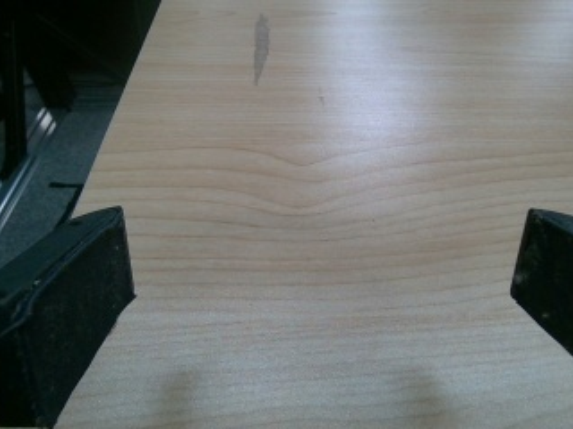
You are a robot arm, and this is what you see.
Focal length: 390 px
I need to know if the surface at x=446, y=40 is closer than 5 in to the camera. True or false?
false
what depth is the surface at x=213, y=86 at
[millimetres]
approx. 252 mm
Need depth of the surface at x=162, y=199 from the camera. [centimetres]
approx. 18.8 cm
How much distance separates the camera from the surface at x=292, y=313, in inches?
approx. 5.9 in
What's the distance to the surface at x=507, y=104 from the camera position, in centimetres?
approx. 23.7 cm
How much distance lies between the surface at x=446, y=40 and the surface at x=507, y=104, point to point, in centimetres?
approx. 8.5 cm
